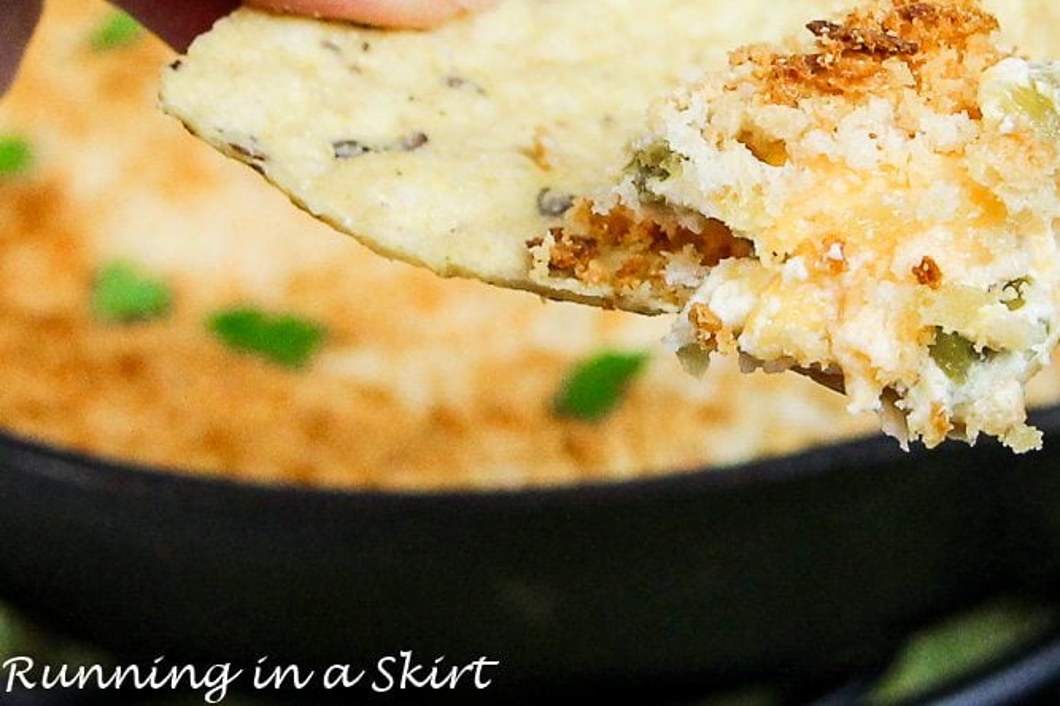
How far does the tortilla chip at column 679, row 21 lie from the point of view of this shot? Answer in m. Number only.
0.164

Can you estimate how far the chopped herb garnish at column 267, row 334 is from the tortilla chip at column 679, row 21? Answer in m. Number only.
0.073

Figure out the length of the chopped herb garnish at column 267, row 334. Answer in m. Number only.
0.011

